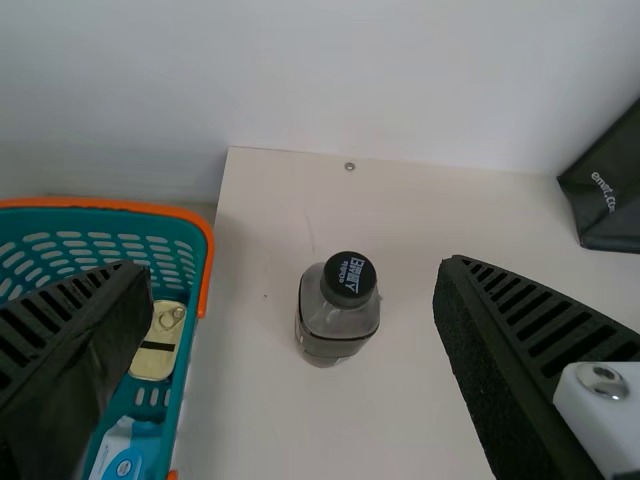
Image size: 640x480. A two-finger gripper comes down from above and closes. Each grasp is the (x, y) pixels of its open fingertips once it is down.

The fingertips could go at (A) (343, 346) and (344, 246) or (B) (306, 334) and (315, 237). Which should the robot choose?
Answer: A

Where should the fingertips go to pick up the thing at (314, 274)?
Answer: [[323, 245], [386, 338]]

